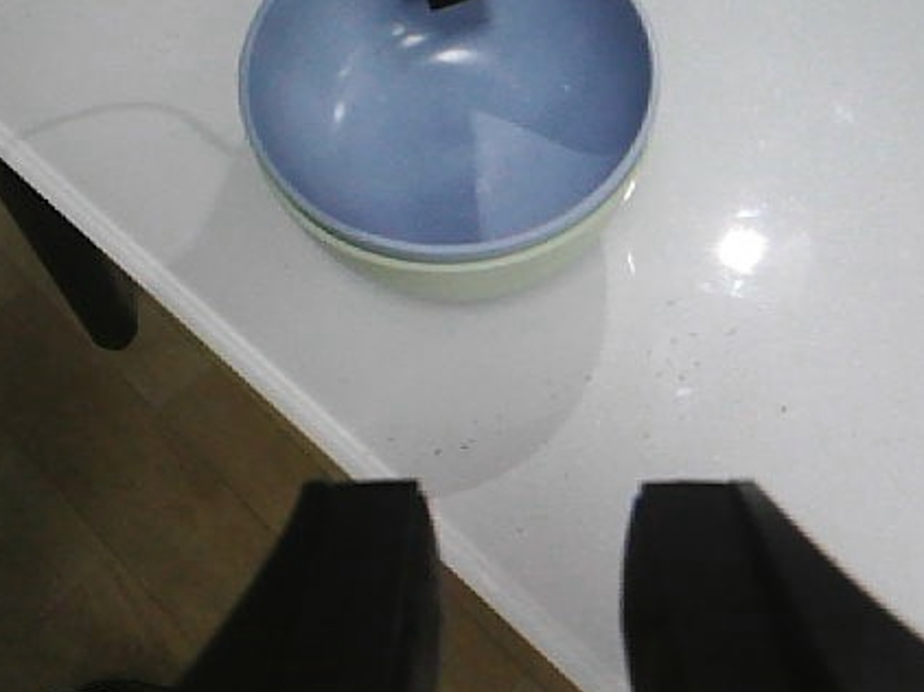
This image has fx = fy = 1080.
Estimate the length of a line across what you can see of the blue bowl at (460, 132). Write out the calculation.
Physical size ≈ 13.2 cm
Opposite edges: (244, 114), (650, 61)
Apparent size = √((650 − 244)² + (114 − 61)²) = 409 px
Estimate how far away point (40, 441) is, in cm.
123.3
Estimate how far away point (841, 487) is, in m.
0.347
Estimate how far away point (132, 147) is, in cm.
42.6
